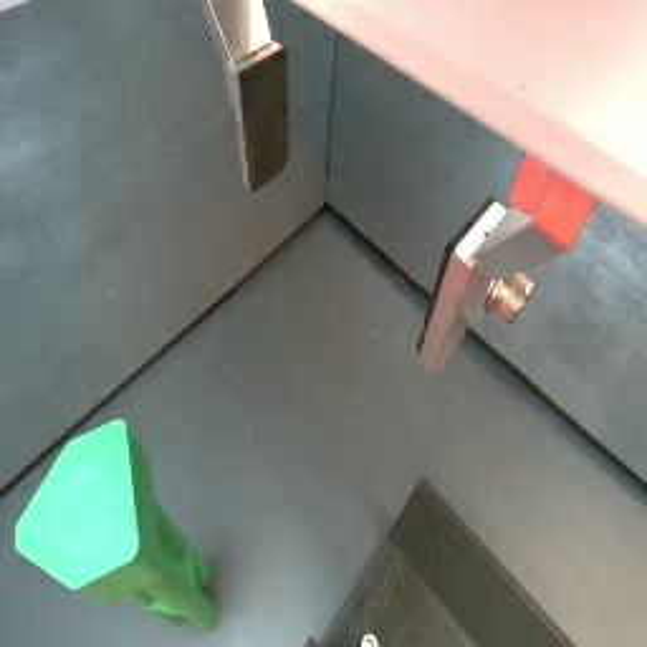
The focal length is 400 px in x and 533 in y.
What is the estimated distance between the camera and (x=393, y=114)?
1.167 feet

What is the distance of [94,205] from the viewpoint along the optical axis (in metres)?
0.300

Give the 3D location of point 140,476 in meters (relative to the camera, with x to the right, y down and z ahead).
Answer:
(-0.065, 0.042, 0.145)

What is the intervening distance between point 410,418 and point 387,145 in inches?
7.36

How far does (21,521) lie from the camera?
0.424 feet

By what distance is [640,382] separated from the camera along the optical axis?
0.275 m

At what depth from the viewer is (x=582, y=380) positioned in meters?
0.294

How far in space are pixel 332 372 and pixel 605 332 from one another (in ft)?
0.666

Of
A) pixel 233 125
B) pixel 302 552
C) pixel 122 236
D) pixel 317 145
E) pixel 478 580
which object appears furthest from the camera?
pixel 317 145

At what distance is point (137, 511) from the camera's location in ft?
0.438

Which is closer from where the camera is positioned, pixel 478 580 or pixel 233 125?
pixel 478 580

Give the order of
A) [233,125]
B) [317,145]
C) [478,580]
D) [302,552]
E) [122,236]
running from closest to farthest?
[478,580], [302,552], [122,236], [233,125], [317,145]

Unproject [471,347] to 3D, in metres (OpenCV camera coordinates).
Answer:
(0.133, 0.014, 0.338)

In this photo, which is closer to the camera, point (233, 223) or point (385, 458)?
point (385, 458)

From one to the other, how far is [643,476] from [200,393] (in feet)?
1.080

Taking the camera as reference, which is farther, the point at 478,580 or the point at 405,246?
the point at 405,246

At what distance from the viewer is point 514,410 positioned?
311 mm

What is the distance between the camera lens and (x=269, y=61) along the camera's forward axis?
0.398ft

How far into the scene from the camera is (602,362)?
0.286 meters

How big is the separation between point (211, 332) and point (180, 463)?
9.1 cm

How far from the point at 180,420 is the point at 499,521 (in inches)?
9.51

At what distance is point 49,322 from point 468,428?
321 mm

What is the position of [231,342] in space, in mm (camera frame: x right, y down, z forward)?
(-73, 10, 343)
